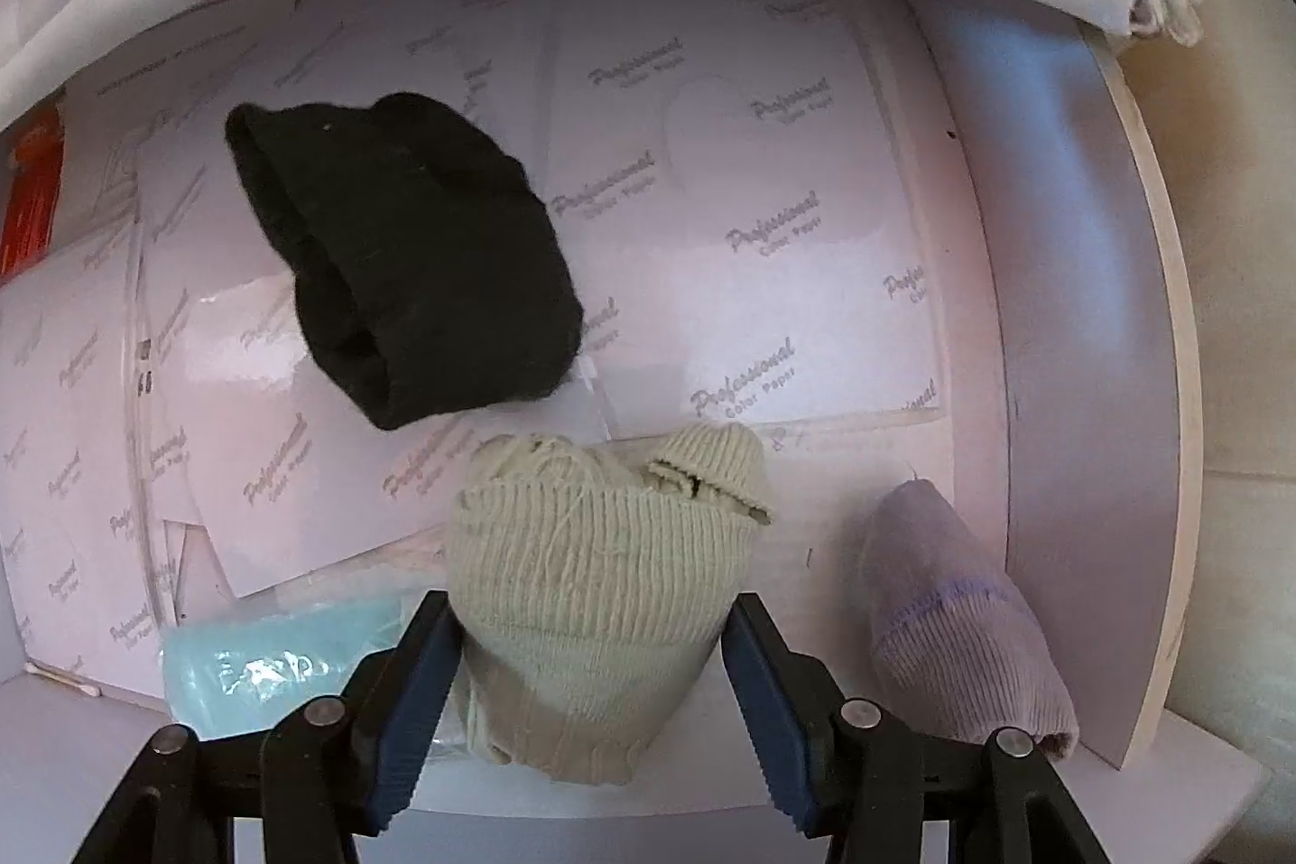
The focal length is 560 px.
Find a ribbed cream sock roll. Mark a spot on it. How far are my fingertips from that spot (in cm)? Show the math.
Where the fingertips would meet: at (596, 602), depth ~ 12.9 cm
Ribbed cream sock roll: at (596, 577), depth ~ 9.4 cm
Forward = object depth - fingertip depth = 9.4 - 12.9 = -3.5 cm
Right of the fingertips ~ 0.0 cm
Down from the fingertips ~ -1.4 cm
Total distance = sqrt(forward**2 + right**2 + down**2) = sqrt((-3.5)**2 + 0.0**2 + (-1.4)**2) = 3.8 cm
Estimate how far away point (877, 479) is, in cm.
15.7
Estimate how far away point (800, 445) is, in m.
0.157
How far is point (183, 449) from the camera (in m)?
0.160
